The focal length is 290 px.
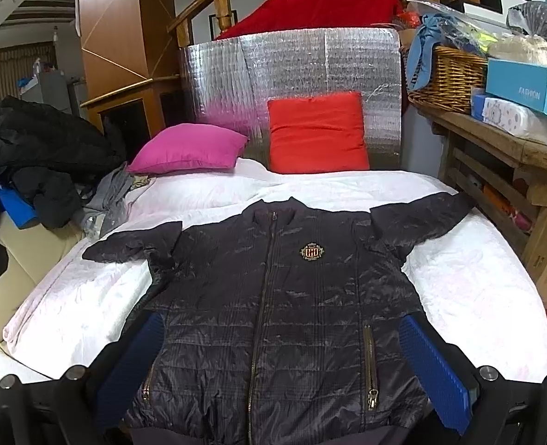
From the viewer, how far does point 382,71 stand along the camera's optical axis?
1030 millimetres

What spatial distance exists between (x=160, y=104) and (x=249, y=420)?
1.208 meters

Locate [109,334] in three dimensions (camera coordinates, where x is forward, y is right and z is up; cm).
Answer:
(43.6, -30.6, -20.6)

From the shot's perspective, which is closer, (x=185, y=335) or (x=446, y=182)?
(x=185, y=335)

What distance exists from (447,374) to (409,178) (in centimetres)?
97.1

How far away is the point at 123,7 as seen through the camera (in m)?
0.841

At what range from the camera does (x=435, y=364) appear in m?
0.077

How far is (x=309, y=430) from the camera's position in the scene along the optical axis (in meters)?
0.288

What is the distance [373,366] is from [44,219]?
3.006ft

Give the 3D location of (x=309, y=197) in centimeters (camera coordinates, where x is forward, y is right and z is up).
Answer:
(83.4, 10.7, 7.4)

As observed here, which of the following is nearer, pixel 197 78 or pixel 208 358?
pixel 208 358

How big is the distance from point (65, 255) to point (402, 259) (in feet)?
3.109

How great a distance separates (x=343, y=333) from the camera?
400 mm

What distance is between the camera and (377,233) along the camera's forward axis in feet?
1.859

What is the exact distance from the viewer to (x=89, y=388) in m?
0.061

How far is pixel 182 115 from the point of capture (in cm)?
127.0

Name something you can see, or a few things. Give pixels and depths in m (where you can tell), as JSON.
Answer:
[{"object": "chest", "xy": [311, 252], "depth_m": 0.577}, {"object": "cluttered wooden bench", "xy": [541, 160]}]

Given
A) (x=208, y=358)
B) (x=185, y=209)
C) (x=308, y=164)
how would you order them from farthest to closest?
(x=308, y=164), (x=185, y=209), (x=208, y=358)
